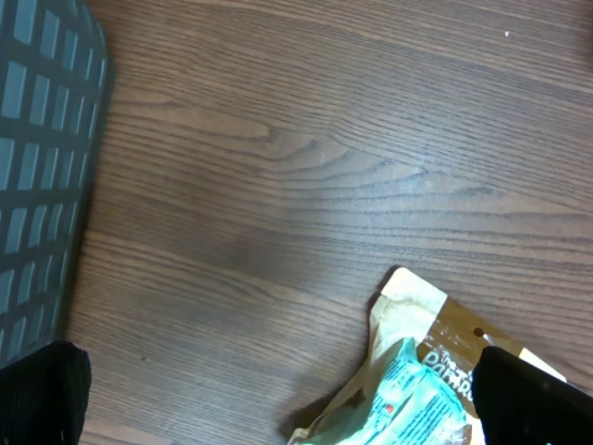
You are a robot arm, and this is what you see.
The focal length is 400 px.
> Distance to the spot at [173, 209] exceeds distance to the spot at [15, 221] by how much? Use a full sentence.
With the spot at [15, 221] set to zero depth, the spot at [173, 209] sits at 112 mm.
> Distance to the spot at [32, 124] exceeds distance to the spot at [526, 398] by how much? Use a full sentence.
With the spot at [526, 398] set to zero depth, the spot at [32, 124] sits at 136 mm.
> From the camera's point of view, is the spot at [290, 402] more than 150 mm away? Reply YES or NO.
YES.
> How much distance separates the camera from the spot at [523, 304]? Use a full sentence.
The spot at [523, 304] is at a depth of 338 mm.
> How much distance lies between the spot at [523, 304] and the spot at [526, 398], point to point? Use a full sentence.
The distance from the spot at [523, 304] to the spot at [526, 398] is 298 mm.
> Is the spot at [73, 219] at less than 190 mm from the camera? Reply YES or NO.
NO.
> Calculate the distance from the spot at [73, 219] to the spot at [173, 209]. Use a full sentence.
The Euclidean distance from the spot at [73, 219] to the spot at [173, 209] measures 77 mm.
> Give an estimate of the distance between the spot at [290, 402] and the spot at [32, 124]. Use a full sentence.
Between the spot at [290, 402] and the spot at [32, 124], the distance is 284 mm.
